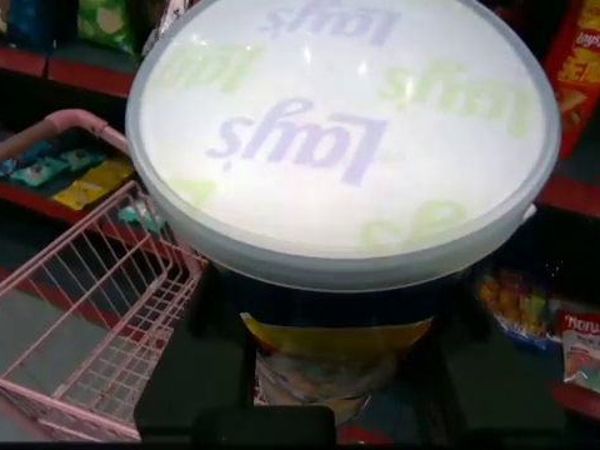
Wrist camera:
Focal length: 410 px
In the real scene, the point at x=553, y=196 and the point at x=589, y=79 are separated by 0.155 m, point to point.
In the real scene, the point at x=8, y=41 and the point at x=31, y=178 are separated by 0.400 m, point to point.
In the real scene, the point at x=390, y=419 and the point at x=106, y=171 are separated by 1.048 m, point to point.
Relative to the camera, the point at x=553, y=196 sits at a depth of 0.560 m.
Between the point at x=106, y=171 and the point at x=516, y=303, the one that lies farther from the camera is the point at x=106, y=171.
